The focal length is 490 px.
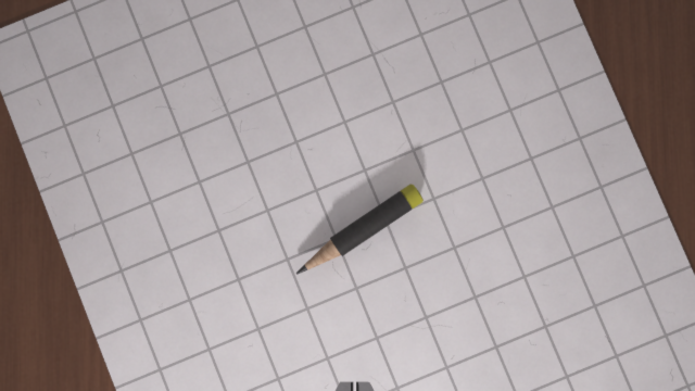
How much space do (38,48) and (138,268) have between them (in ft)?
0.611

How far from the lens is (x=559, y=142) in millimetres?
366

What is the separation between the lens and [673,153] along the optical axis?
0.367m

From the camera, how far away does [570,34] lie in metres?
0.369

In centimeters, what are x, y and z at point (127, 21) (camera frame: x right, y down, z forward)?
(-16.9, -13.4, 37.3)

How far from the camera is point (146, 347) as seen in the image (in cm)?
36.4

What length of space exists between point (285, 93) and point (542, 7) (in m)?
0.207

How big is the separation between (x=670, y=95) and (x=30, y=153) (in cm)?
48.8

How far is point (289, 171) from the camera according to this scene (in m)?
0.367

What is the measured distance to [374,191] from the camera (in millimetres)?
366

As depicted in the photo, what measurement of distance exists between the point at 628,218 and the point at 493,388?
0.161 meters

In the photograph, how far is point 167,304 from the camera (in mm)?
365

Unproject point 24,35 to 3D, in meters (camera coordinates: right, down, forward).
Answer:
(-0.248, -0.123, 0.374)

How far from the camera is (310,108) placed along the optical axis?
0.369 metres
